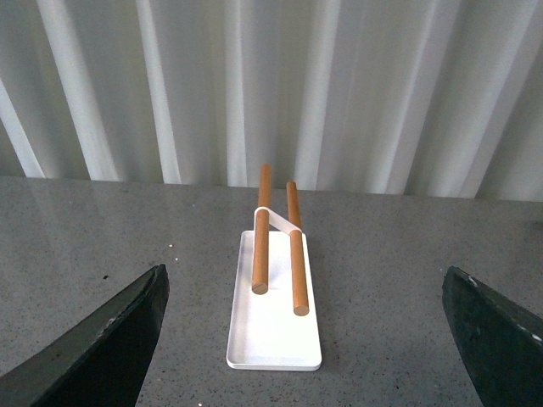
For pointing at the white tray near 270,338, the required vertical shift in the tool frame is down.
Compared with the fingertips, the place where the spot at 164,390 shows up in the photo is lower.
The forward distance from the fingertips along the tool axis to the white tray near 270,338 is 7.6 in.
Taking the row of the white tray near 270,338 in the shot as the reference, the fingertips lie above it.
